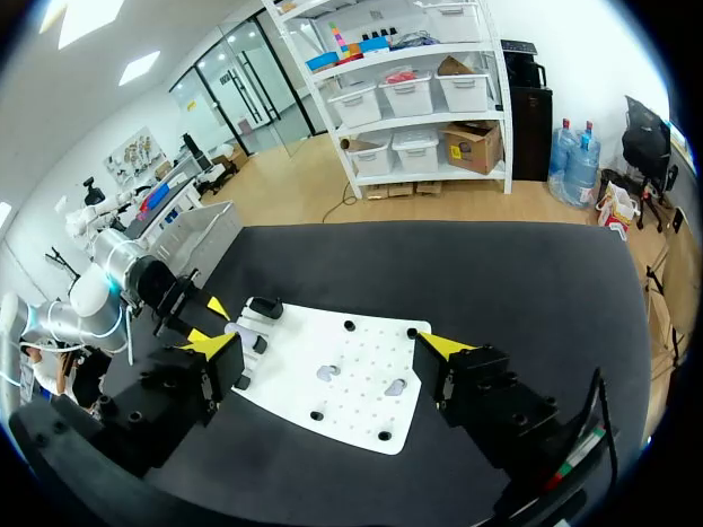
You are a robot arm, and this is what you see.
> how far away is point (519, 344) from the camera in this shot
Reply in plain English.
Roughly 0.21 m from the viewpoint.
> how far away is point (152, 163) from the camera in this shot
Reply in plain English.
Roughly 3.12 m from the viewpoint.
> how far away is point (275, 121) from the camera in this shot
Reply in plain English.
Roughly 2.96 m from the viewpoint.
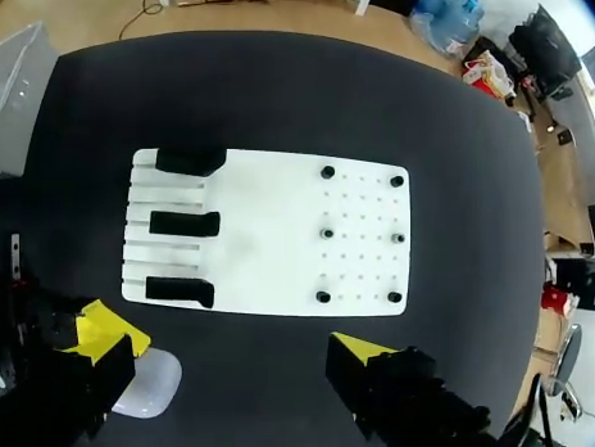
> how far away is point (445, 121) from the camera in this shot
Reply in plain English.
Roughly 0.32 m from the viewpoint.
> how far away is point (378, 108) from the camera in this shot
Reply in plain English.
Roughly 0.30 m from the viewpoint.
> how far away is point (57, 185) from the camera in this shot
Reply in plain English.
Roughly 0.22 m from the viewpoint.
